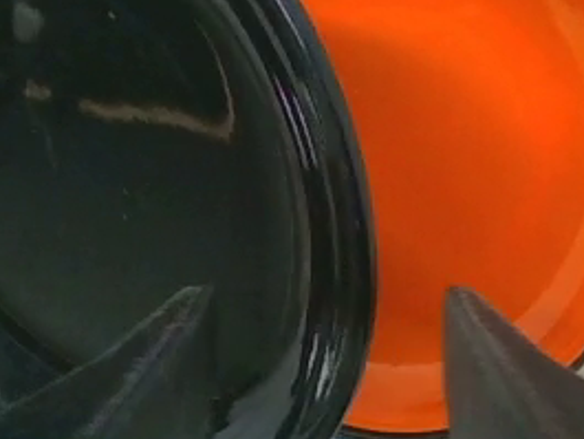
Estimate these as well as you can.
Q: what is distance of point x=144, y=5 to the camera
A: 157 mm
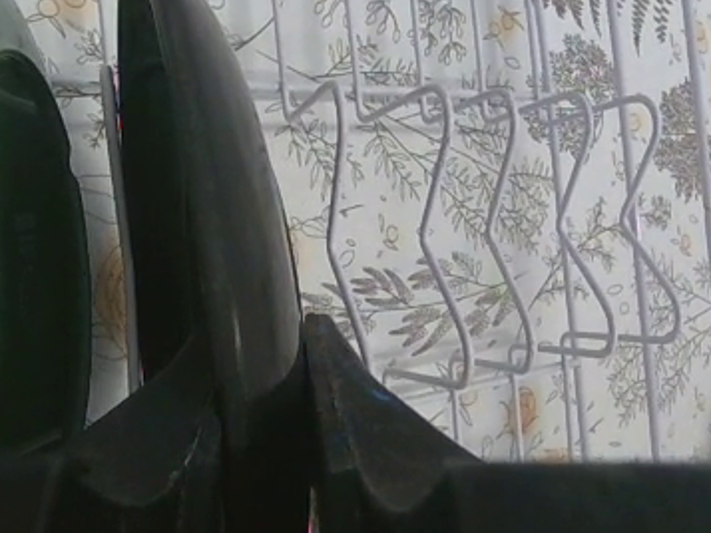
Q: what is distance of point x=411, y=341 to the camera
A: 303 mm
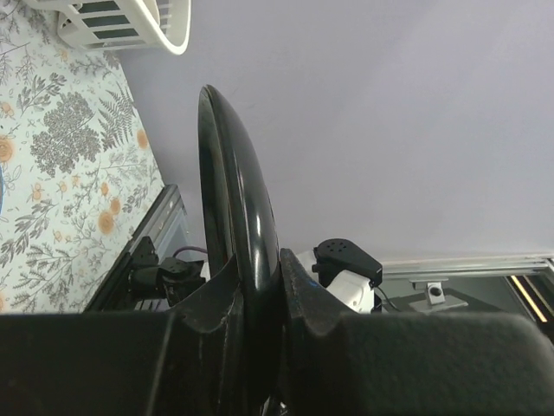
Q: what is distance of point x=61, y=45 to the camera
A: 482 mm
